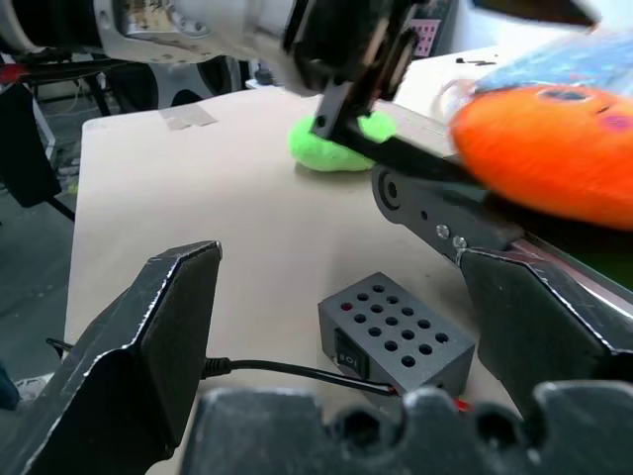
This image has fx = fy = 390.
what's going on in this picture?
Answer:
a gripper's dark jaws are open over a table with a grey box full of round holes, while another robot arm and some brightly coloured soft-looking objects sit nearby.
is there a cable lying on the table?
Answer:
yes, a black one
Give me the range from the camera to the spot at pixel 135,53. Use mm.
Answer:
Around 208mm.
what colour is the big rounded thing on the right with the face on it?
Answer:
bright orange
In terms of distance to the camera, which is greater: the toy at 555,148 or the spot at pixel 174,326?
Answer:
The toy at 555,148, by depth.
